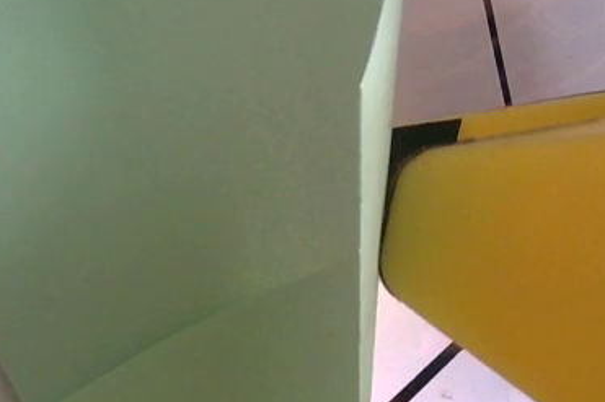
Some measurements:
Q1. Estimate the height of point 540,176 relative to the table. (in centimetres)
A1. 6.4 cm

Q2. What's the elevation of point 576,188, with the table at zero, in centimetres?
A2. 6.8 cm

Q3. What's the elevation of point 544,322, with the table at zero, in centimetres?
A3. 6.5 cm

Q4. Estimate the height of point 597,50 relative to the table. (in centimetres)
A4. 0.0 cm

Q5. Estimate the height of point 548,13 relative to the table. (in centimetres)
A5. 0.0 cm

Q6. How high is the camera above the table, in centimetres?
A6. 9.2 cm

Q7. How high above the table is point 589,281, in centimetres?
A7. 6.9 cm

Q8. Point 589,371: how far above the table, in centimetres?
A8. 6.9 cm

